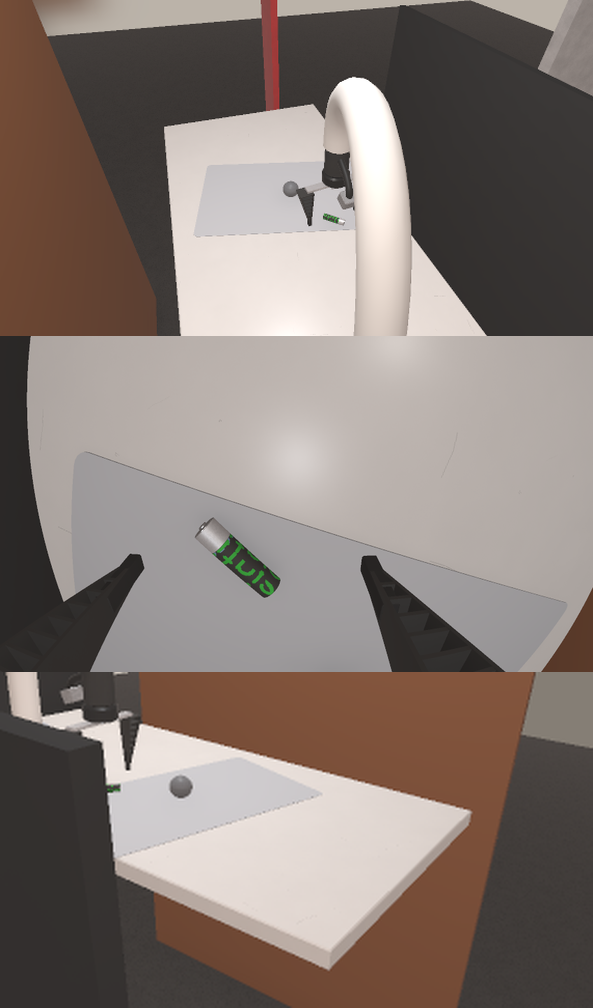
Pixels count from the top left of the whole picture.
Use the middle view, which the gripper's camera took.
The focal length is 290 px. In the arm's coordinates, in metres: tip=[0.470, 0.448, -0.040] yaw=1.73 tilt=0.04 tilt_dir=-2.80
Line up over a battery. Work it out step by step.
Battery: at (237, 557)
Spot straight below the gripper: (251, 543)
Offset right in the image ≈ -0.006 m
Offset up in the image ≈ -0.002 m
Image right, in the arm's axes = (cos(yaw), sin(yaw)) = (cos(1.73), sin(1.73)) = (-0.159, 0.987)
Image up, in the arm's axes = (-sin(yaw), cos(yaw)) = (-0.987, -0.159)
Move = offset right × image right + offset up × image up = -0.006 × (-0.159, 0.987) + (-0.002) × (-0.987, -0.159) = (0.003, -0.006) m
Goal = tip + move = (0.470, 0.448) + (0.003, -0.006) = (0.473, 0.442) m
Length of the move = √(0.003² + (-0.006)²) = 0.007 m
Already lined up (within 0.02 m)? 0.007 < 0.02, so yes
